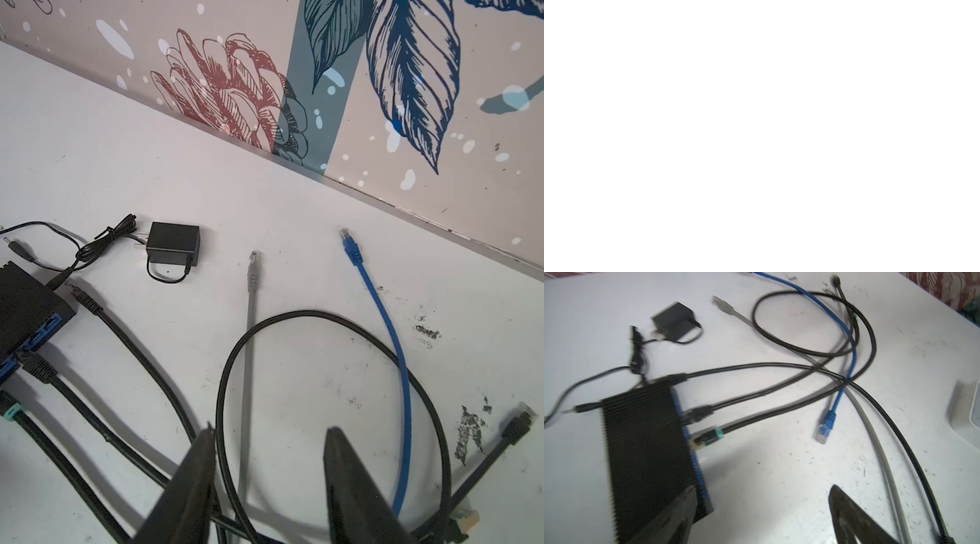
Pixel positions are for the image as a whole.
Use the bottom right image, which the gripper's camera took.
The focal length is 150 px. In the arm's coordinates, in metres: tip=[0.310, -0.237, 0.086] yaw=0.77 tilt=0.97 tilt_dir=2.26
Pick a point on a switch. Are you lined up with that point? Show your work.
Switch: pixel (645, 448)
Going straight down, the gripper lands at: (751, 493)
Gap right in the image ≈ -0.102 m
Gap up in the image ≈ 0.037 m
Image right, in the arm's axes = (cos(yaw), sin(yaw)) = (cos(0.77), sin(0.77)) = (0.718, 0.696)
Image up, in the arm's axes = (-sin(yaw), cos(yaw)) = (-0.696, 0.718)
Move = gap right * image right + gap up * image up = -0.102 * (0.718, 0.696) + 0.037 * (-0.696, 0.718) = (-0.099, -0.044) m
Target = tip + move = (0.310, -0.237) + (-0.099, -0.044) = (0.211, -0.281) m
Length of the move = sqrt((-0.099)^2 + (-0.044)^2) = 0.108 m
Lined up (within 0.02 m)? 0.108 >= 0.02, so no
